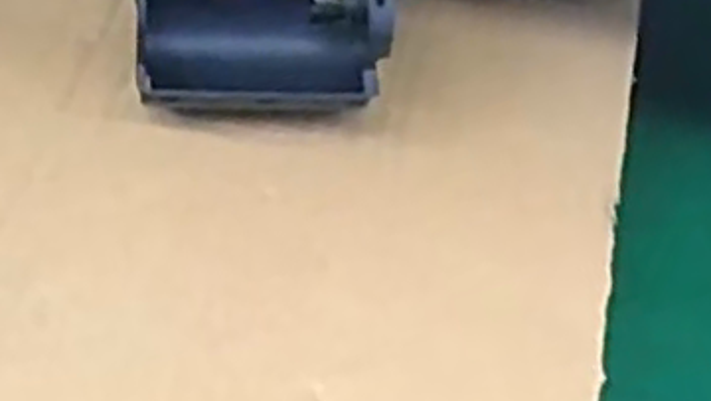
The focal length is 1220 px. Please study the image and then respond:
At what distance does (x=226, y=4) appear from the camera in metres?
0.35

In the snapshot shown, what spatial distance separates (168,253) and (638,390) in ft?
0.49

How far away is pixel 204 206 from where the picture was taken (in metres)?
0.32

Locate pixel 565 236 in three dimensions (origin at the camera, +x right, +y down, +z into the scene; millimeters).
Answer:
(56, 9, 329)

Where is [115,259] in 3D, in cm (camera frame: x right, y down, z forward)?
(-6.1, 1.5, 30.9)

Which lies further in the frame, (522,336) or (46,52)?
(46,52)

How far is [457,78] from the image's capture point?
36.2 centimetres

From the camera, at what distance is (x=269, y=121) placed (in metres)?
0.34

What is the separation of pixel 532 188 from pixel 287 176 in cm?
6.7

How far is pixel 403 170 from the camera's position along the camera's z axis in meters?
0.34

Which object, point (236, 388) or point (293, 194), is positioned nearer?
point (236, 388)

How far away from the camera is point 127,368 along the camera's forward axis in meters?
0.29

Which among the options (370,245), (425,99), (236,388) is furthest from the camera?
(425,99)

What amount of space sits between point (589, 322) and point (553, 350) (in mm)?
14

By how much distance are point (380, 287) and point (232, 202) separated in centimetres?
4.6

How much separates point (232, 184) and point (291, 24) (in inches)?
2.24

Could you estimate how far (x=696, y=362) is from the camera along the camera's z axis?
37.9 cm

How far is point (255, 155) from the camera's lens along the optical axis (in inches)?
13.06

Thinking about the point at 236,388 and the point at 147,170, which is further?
the point at 147,170

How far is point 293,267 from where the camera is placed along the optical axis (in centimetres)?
31.2

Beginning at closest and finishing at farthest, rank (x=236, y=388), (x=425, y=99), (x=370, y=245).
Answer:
1. (x=236, y=388)
2. (x=370, y=245)
3. (x=425, y=99)

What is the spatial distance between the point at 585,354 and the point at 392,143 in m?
0.08

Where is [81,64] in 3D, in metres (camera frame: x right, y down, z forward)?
(-0.078, -0.039, 0.343)
